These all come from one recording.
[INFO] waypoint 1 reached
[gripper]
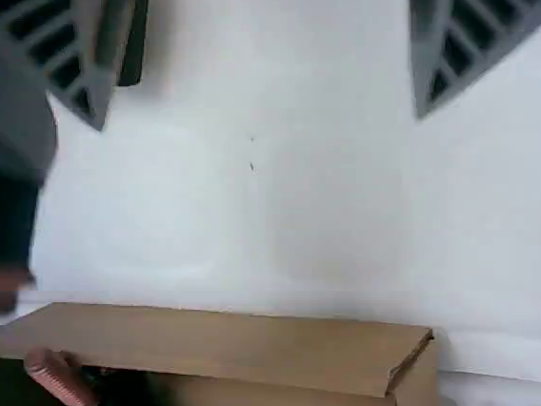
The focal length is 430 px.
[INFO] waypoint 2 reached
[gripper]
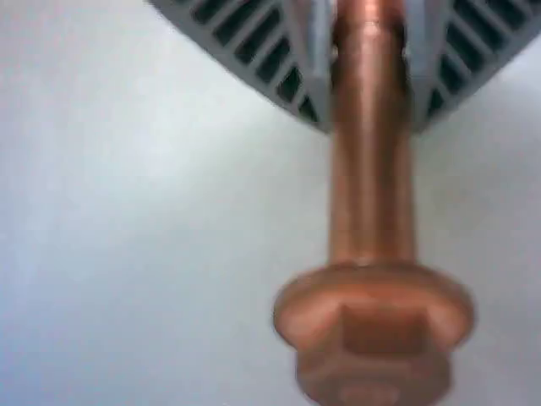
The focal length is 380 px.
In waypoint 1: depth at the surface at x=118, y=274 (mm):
219
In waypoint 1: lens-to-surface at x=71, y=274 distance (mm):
219
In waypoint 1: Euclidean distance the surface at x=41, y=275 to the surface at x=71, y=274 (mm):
15
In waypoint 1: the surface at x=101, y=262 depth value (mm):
219
